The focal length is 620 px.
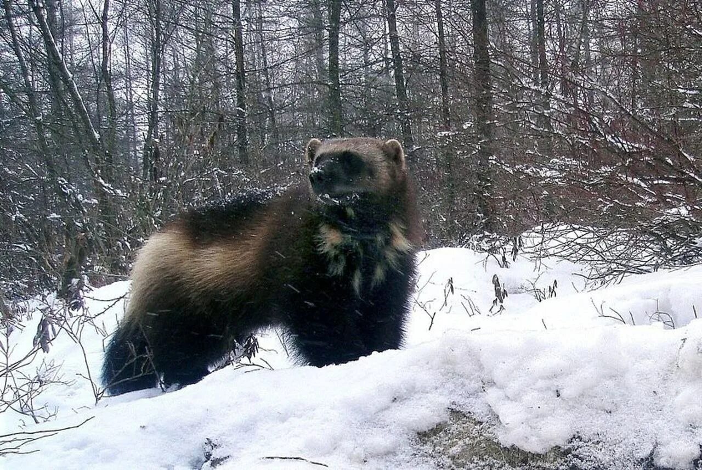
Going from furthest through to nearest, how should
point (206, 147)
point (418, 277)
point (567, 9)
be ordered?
1. point (567, 9)
2. point (206, 147)
3. point (418, 277)

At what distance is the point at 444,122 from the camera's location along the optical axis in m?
9.73

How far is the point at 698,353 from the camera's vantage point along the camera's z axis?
1.34 metres

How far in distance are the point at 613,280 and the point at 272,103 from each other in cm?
1026

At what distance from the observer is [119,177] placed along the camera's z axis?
30.2ft

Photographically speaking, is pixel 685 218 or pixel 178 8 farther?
pixel 178 8

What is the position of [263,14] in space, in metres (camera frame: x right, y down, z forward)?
(-1.98, -4.98, 14.09)

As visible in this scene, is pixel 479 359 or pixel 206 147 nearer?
pixel 479 359

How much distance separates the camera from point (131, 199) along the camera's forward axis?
23.2 feet

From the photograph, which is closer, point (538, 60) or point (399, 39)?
point (538, 60)

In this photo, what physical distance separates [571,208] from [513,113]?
2799 mm

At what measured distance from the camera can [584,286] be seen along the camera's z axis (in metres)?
4.90

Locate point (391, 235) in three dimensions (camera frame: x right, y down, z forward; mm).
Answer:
(223, 5, 3449)

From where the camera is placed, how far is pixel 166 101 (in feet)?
39.2

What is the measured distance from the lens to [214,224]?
3.80 m

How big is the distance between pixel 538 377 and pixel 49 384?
123 inches

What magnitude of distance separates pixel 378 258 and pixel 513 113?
4239mm

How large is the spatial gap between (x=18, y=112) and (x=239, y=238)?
1236 centimetres

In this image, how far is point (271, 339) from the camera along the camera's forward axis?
473 centimetres

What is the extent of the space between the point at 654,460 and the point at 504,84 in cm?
655

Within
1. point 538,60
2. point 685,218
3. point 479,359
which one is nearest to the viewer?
point 479,359

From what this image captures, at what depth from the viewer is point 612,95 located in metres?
4.99

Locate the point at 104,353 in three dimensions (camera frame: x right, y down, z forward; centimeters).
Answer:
(-154, 74, 389)
